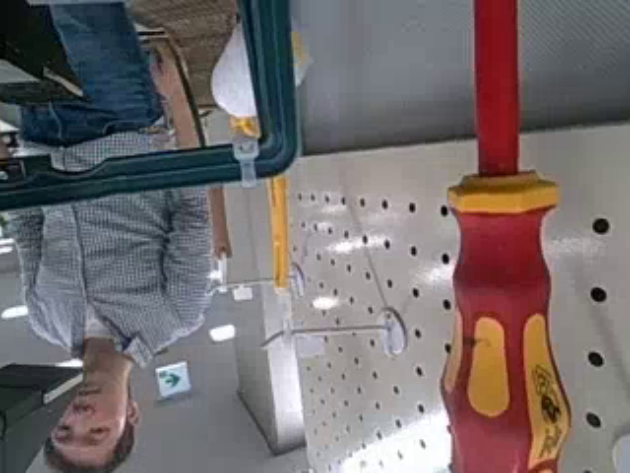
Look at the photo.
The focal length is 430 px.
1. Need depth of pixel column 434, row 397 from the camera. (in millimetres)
295
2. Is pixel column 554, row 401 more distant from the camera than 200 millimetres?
no
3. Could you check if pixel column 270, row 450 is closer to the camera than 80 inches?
no
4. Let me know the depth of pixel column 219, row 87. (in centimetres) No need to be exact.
26
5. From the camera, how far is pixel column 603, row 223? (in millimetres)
181
